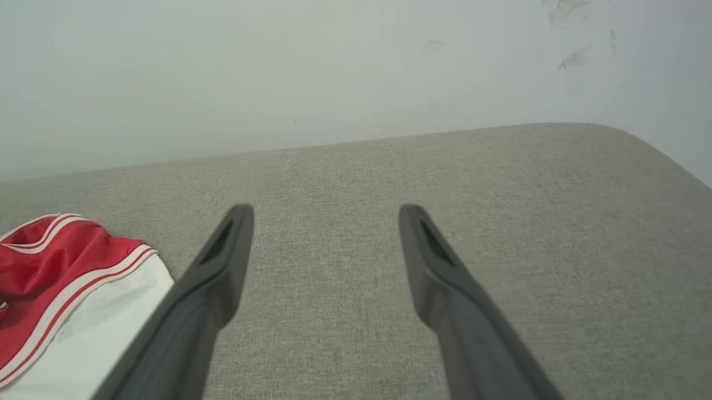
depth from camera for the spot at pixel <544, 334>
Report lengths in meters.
0.235 meters
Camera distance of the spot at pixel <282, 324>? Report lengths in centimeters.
24.4 centimeters
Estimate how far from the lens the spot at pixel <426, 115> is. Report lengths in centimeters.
61.2 centimeters
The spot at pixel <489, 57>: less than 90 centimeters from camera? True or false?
True
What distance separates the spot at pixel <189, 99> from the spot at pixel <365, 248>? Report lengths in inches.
17.4 inches
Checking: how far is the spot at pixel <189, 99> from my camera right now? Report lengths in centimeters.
57.3 centimeters
